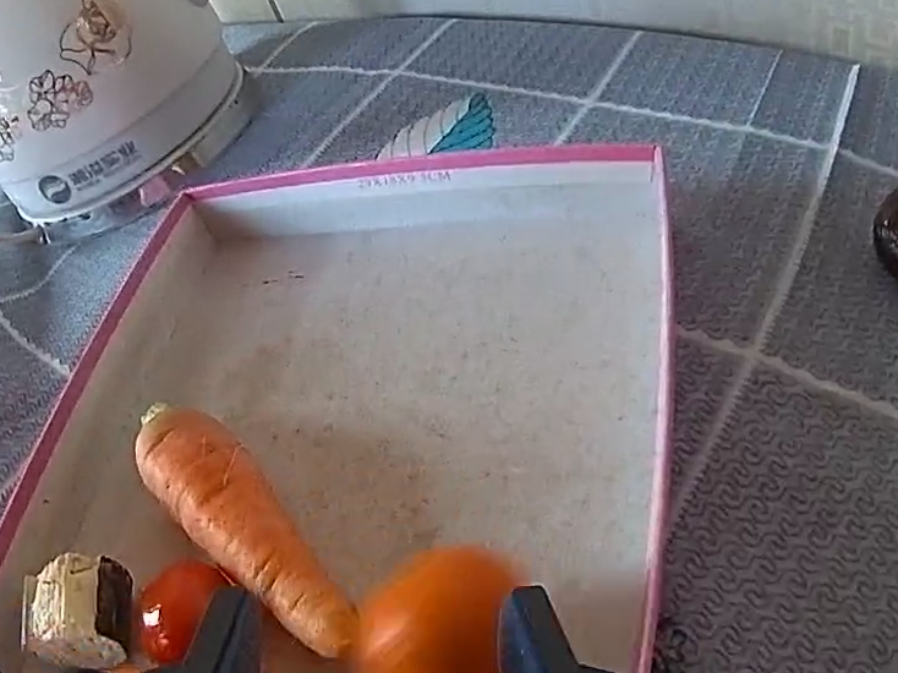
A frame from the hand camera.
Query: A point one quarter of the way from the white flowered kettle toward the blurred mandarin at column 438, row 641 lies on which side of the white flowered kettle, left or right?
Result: right
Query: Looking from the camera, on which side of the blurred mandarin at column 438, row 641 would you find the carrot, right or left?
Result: left
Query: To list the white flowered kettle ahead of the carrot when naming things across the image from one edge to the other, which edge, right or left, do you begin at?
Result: left
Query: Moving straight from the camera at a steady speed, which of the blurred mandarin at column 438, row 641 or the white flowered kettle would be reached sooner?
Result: the blurred mandarin
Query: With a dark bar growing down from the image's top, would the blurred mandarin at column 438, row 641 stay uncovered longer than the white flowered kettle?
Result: yes
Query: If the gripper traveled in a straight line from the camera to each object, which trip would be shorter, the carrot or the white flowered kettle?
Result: the carrot
